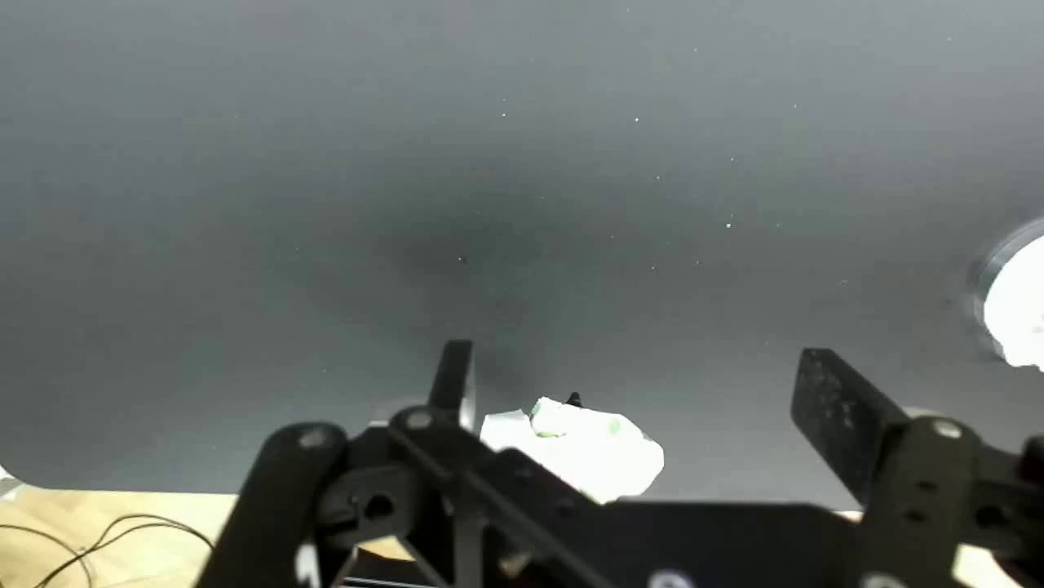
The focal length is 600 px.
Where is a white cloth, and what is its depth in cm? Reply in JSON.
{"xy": [581, 442], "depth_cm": 41.1}
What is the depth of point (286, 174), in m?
0.555
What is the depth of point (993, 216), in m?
0.608
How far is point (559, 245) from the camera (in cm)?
60.1
